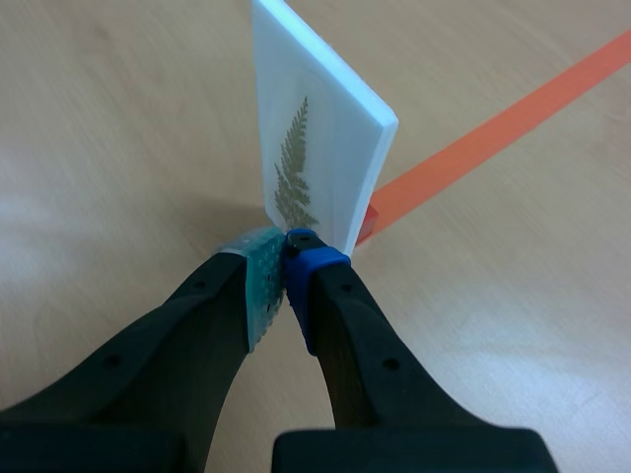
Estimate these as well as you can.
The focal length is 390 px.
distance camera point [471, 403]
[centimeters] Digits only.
16.6
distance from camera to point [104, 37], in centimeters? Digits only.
26.0
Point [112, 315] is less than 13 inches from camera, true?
Yes
